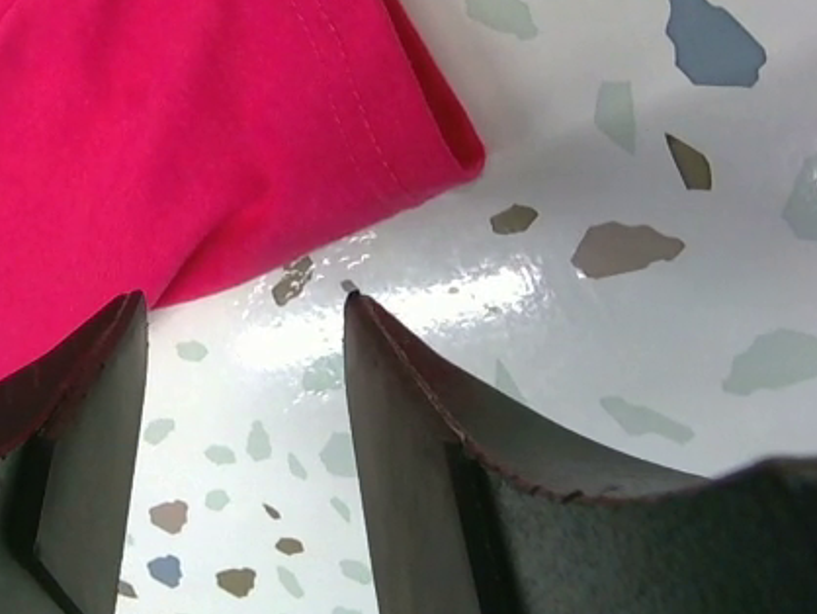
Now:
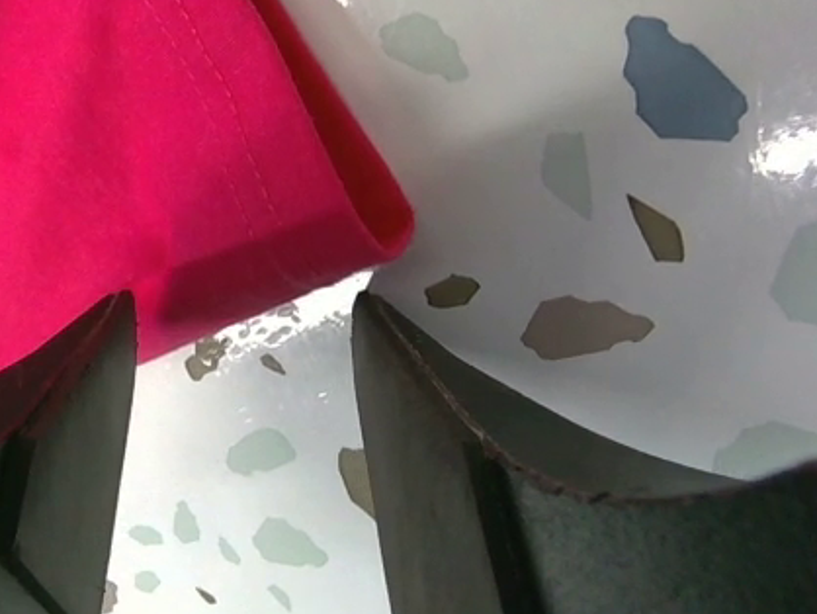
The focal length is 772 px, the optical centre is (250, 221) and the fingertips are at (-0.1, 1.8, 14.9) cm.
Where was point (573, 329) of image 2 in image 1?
[615, 250]
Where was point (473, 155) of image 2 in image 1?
[539, 101]
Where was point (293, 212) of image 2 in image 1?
[390, 140]
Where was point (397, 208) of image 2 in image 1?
[472, 144]
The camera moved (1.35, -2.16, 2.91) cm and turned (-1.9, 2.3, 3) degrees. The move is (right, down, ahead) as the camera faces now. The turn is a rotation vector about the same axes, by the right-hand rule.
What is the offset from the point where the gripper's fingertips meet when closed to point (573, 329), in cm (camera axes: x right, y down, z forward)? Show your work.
Same point in image 1: (615, 250)
Lens distortion: small
With the camera's turn undone = (615, 250) rotated by (1.9, -2.3, -3) degrees = (578, 206)
Shift in y = 206 - 329 = -123 px
Pixels from centre = 206 - 221 = -15 px
Depth = (focal length · move down - pixels from centre · move ahead) / shift = (772 · (-2.16) - (-15) · 2.91) / (-123) = (-1667.52 - (-43.65)) / (-123) = -1623.87 / (-123) = 13.2 cm
Right of the camera = (x - centre x) · depth / focal length = (573 - 250) · 13.2 / 772 = 5.5 cm
Down from the camera = (y - centre y) · depth / focal length = (329 - 221) · 13.2 / 772 = 1.8 cm
From the fingertips = (right, down, depth) - fingertips = (5.5, 1.8, 13.2) - (-0.1, 1.8, 14.9) = (5.6, 0.0, -1.7) cm
Between the fingers? no
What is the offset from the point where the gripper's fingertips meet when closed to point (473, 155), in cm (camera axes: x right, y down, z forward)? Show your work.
Same point in image 1: (539, 101)
Lens distortion: small
With the camera's turn undone = (539, 101) rotated by (1.9, -2.3, -3) degrees = (499, 62)
Shift in y = 62 - 155 = -93 px
Pixels from centre = 62 - 221 = -159 px
Depth = (focal length · move down - pixels from centre · move ahead) / shift = (772 · (-2.16) - (-159) · 2.91) / (-93) = (-1667.52 - (-462.69)) / (-93) = -1204.83 / (-93) = 13.0 cm
Right of the camera = (x - centre x) · depth / focal length = (473 - 250) · 13.0 / 772 = 3.8 cm
Down from the camera = (y - centre y) · depth / focal length = (155 - 221) · 13.0 / 772 = -1.1 cm
From the fingertips = (right, down, depth) - fingertips = (3.8, -1.1, 13.0) - (-0.1, 1.8, 14.9) = (3.9, -2.9, -1.9) cm
Between the fingers? no
